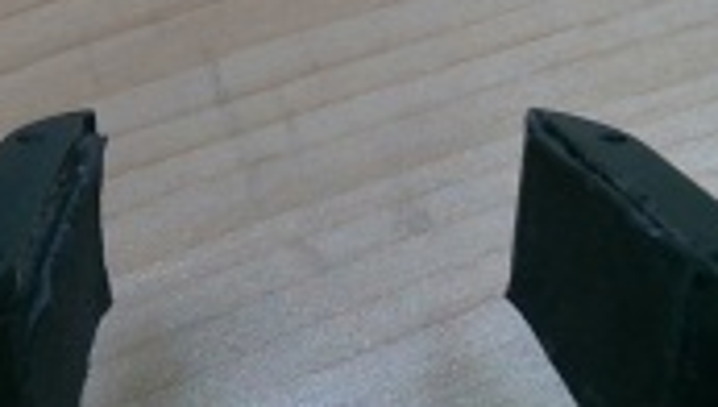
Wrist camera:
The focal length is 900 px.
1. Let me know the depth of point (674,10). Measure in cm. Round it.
16 centimeters
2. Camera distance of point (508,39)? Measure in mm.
153 millimeters
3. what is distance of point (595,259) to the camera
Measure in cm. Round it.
9 centimeters
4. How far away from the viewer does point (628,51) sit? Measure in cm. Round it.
15 centimeters
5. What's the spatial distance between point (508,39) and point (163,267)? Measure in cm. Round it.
7 centimeters
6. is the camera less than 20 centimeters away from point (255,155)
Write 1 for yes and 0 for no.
1
